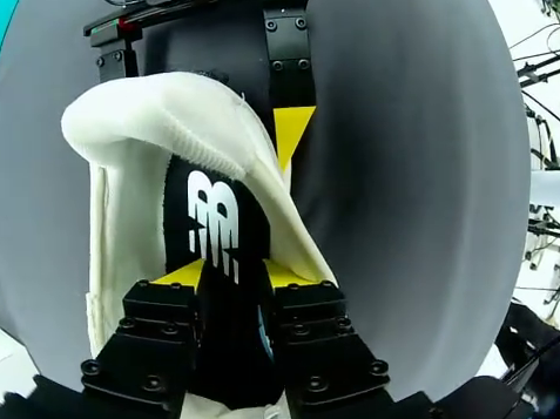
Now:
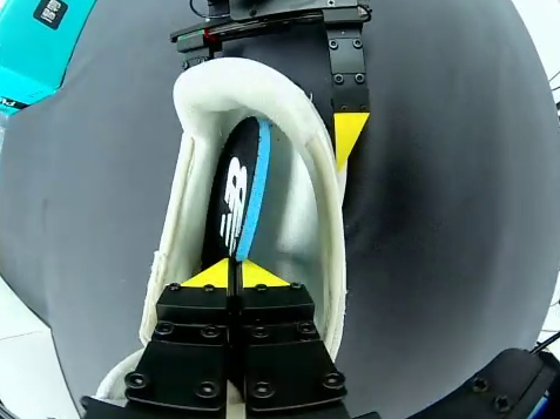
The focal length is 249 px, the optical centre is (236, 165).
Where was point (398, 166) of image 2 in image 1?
[352, 151]
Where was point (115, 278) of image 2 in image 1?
[73, 292]
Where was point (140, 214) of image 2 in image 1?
[83, 223]
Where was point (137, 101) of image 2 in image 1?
[65, 99]
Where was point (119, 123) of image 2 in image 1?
[49, 126]
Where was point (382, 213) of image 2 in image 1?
[337, 201]
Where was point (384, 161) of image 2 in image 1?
[336, 147]
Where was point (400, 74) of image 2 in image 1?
[352, 51]
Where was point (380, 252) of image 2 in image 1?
[339, 242]
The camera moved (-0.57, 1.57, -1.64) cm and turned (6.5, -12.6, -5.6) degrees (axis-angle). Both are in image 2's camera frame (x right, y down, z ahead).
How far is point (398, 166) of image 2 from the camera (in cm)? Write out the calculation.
In image 1: (352, 151)
Lens distortion: too large to triangulate
Estimated depth ≈ 15.0 cm
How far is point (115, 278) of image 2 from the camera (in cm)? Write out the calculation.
In image 1: (73, 292)
Lens distortion: too large to triangulate
Estimated depth ≈ 21.6 cm
